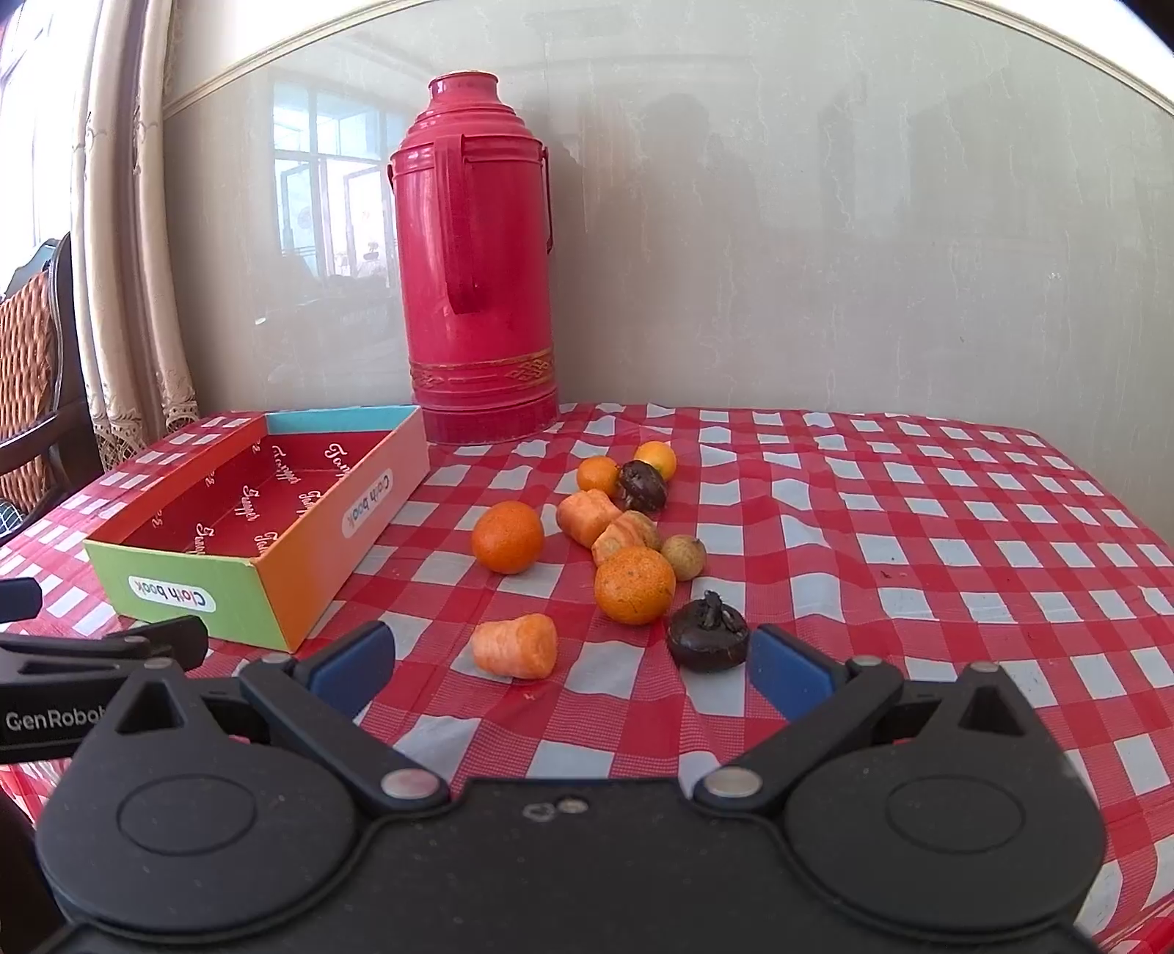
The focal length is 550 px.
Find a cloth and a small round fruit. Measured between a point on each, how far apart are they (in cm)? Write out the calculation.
Cloth: pixel (927, 544), depth ≈ 30.5 cm
Small round fruit: pixel (507, 534), depth ≈ 29.4 cm
Gap in the image plane ≈ 26.8 cm
Depth gap = 30.5 - 29.4 = 1.1 cm
Total distance = √(gap in the image plane² + depth gap²) = √(26.8² + 1.1²) = 26.8 cm
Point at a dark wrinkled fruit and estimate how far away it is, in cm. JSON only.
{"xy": [706, 630], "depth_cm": 22.7}
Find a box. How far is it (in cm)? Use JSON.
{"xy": [246, 538], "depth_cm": 35.2}
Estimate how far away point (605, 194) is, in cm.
51.6
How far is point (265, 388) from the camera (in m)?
0.704
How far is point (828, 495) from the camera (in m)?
0.369
